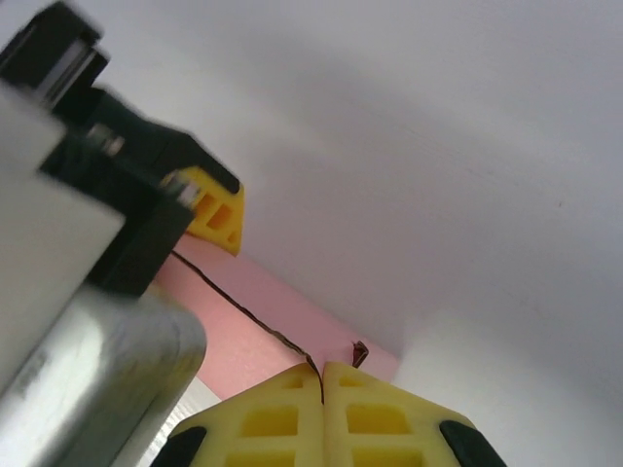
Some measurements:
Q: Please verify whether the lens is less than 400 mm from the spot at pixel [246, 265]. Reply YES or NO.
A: YES.
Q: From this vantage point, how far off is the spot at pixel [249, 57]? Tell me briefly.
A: Around 313 mm.
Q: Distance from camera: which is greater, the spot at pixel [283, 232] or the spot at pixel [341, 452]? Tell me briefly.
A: I think the spot at pixel [283, 232].
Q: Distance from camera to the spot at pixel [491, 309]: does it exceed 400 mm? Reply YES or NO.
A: NO.
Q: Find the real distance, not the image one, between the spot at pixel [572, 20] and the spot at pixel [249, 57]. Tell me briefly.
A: I'd say 234 mm.
